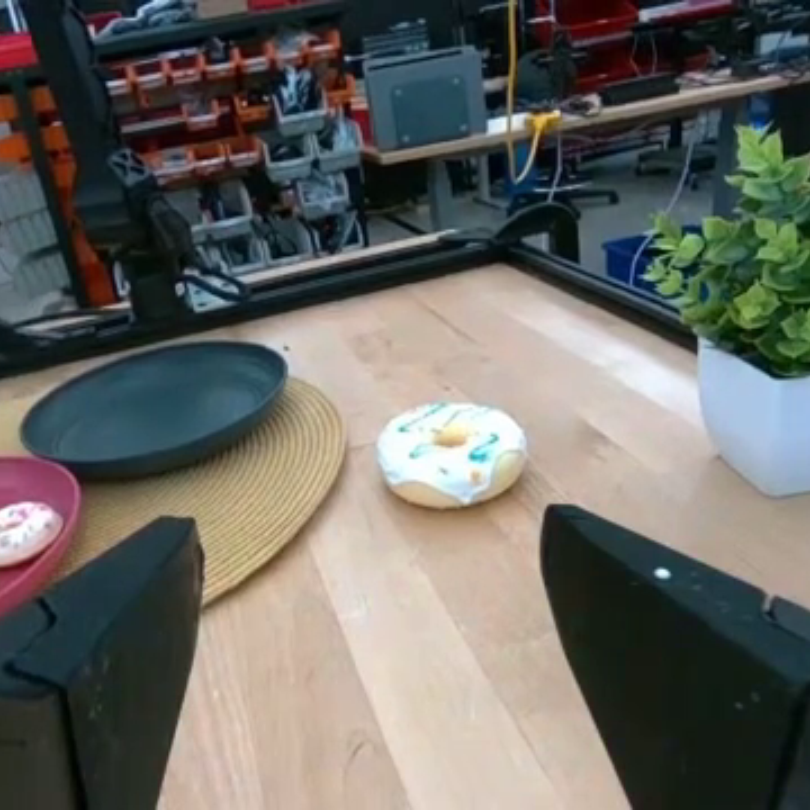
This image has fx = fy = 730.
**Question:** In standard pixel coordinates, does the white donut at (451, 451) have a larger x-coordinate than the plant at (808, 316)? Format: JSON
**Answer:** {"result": "no"}

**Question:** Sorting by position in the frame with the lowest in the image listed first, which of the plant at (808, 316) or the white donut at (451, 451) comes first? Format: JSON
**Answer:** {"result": "the white donut"}

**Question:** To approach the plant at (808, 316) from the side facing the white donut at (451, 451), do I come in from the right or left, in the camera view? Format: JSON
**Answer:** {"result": "left"}

